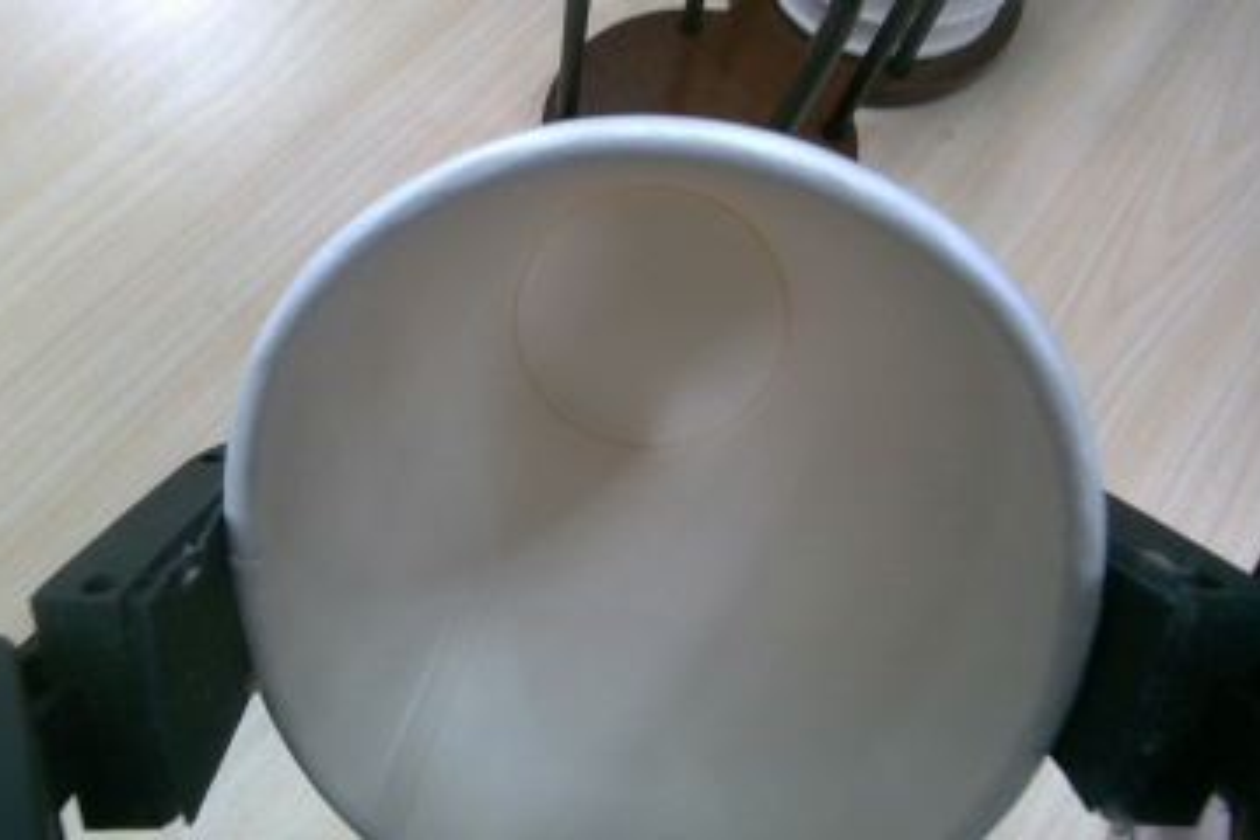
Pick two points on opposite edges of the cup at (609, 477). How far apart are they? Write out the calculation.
Physical span ≈ 7.7 cm
Endpoints: (225, 477), (1097, 477)
Span in the image = 1097 - 225 = 872 px
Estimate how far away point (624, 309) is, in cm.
13.6
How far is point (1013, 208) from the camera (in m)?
0.263
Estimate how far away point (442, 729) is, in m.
0.093
